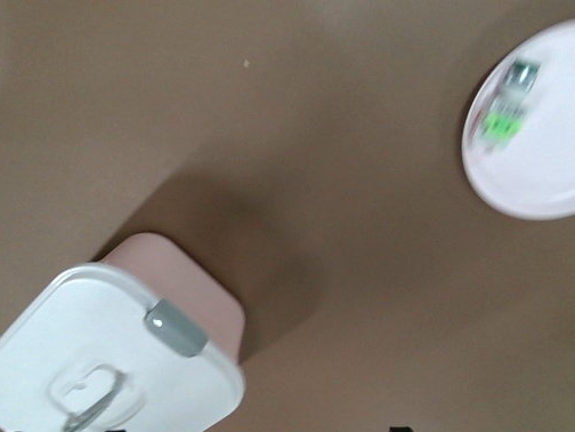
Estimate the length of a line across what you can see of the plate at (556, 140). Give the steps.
Real size ~ 18.7 cm
Edge pixels: (556, 25), (556, 217)
Size in the image = 217 - 25 = 192 px
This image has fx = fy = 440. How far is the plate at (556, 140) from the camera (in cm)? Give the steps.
Depth = focal length * real size / size in the image = 440 * 18.7 / 192 = 42.9 cm
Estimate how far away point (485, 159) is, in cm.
46.4
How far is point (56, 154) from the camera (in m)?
0.53
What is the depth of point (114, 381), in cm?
49.9
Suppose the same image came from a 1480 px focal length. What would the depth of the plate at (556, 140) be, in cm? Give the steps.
Depth = focal length * real size / size in the image = 1480 * 18.7 / 192 = 144.1 cm
